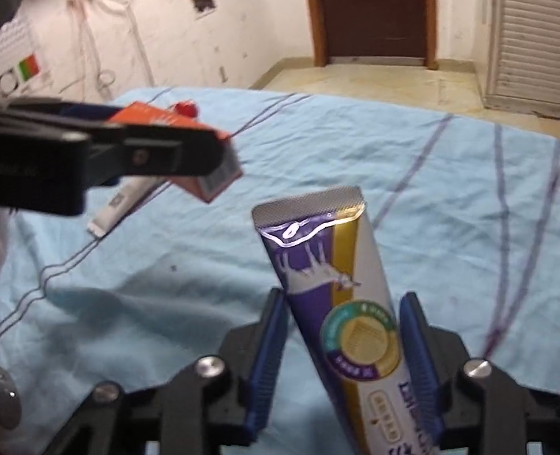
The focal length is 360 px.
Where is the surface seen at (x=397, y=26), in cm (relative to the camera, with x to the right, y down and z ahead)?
(76.5, -140.0, 208.3)

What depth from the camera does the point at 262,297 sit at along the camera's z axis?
0.575 feet

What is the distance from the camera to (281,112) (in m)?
0.323

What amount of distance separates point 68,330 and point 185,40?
68.27 inches

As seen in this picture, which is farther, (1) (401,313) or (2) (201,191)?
(2) (201,191)

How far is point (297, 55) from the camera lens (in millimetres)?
2491

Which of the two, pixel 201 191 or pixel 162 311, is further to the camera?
pixel 162 311

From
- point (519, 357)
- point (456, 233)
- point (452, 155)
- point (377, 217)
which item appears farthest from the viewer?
point (452, 155)

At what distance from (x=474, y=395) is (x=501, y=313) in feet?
0.313

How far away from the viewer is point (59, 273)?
222 millimetres

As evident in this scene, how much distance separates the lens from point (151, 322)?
17.7 centimetres

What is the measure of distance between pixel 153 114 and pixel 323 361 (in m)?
0.145

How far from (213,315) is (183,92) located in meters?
0.349

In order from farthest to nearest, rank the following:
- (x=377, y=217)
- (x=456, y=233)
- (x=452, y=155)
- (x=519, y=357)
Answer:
(x=452, y=155) → (x=377, y=217) → (x=456, y=233) → (x=519, y=357)

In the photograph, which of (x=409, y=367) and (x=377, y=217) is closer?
(x=409, y=367)

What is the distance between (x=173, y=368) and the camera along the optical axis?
0.156 metres

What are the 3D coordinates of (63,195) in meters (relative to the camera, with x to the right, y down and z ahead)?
(-0.055, -0.007, 0.077)

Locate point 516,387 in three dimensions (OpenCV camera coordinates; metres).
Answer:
(0.050, 0.036, 0.059)

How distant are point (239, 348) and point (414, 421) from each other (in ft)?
0.195

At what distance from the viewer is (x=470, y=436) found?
5.7 cm

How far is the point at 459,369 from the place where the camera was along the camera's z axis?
7.0 centimetres

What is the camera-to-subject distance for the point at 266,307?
0.350ft

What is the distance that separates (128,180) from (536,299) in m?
0.310
